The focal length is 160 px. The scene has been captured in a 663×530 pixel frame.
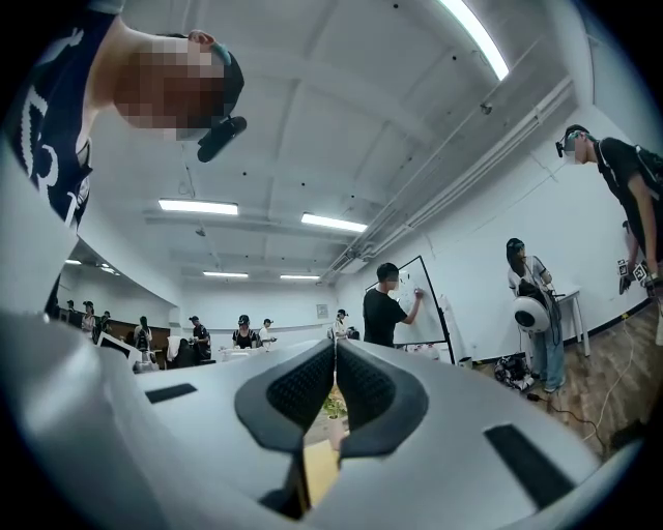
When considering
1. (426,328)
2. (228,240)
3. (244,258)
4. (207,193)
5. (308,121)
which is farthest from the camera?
(244,258)

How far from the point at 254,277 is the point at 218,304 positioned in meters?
1.672

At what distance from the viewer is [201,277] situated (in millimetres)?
4597

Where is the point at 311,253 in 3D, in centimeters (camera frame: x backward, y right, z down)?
(-504.2, -74.7, -34.4)

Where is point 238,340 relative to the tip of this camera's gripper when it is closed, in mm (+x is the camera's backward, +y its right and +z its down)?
(-1979, -1479, 1137)

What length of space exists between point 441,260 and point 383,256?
174.7 centimetres

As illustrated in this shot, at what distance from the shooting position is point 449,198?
223.3 cm

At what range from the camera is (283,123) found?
1880mm

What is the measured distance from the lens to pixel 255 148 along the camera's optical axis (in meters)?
2.119

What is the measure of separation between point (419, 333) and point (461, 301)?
160.1 cm

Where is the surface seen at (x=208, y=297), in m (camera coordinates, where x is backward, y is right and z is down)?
(-4.731, -4.535, 1.227)

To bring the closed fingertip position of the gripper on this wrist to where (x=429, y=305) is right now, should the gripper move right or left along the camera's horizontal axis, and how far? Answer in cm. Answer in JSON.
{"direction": "right", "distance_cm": 96.9}

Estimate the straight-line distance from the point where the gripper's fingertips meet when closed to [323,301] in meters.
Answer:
6.329

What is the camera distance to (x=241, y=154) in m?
2.142

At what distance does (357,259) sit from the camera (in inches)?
176.45

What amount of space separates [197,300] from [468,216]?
7.992m

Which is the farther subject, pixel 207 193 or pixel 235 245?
pixel 235 245

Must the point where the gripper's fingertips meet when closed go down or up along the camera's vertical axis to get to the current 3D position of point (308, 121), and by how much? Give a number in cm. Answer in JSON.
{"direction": "up", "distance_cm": 225.1}

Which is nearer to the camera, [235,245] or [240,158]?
[240,158]

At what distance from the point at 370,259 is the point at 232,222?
382.8 centimetres

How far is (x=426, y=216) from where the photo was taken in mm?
2683

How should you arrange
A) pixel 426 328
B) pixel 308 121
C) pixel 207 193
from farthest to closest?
pixel 207 193
pixel 308 121
pixel 426 328

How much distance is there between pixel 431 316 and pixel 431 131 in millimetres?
3120

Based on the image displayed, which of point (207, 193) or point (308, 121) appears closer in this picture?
point (308, 121)

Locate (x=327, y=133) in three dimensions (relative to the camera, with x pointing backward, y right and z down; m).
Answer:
(-2.133, -0.106, -2.139)

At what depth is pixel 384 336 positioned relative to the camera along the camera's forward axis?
1.406m

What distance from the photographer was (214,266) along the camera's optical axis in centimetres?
431.4
